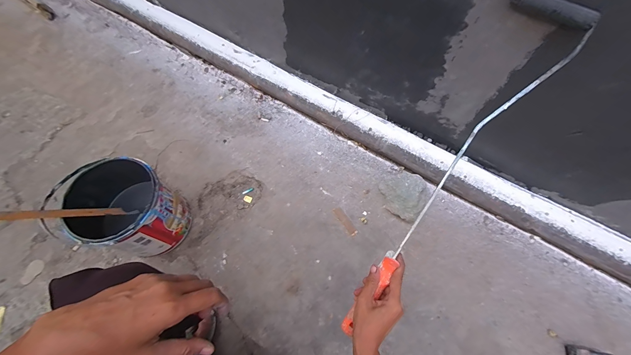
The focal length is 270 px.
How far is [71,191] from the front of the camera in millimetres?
566

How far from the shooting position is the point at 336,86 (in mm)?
782

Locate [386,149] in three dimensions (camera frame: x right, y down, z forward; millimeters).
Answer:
(198, -79, 746)

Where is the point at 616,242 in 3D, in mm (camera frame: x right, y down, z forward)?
(707, 153, 632)

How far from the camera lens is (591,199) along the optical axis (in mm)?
618

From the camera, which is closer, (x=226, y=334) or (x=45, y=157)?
(x=226, y=334)

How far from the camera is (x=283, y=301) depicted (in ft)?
2.10

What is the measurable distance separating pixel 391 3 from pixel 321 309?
0.66m

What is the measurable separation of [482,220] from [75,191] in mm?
979

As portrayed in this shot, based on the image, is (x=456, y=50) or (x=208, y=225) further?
(x=208, y=225)

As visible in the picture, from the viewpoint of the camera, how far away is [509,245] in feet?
2.30

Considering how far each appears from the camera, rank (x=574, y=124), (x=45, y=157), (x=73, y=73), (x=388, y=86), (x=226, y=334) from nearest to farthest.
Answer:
(x=574, y=124), (x=226, y=334), (x=388, y=86), (x=45, y=157), (x=73, y=73)

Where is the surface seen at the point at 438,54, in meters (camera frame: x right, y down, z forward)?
(0.246, -0.246, 0.537)

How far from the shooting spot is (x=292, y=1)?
0.62m

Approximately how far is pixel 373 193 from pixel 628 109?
49.5cm

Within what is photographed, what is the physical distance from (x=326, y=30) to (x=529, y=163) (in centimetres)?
57.0

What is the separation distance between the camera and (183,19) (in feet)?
2.86

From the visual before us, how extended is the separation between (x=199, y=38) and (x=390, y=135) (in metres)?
0.68

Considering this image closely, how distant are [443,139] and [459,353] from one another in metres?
0.51

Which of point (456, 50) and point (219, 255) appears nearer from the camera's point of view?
point (456, 50)

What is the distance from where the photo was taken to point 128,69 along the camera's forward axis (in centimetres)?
90.5

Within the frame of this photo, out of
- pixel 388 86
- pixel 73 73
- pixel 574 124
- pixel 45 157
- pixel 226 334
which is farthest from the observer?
pixel 73 73

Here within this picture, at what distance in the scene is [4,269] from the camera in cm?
63.9
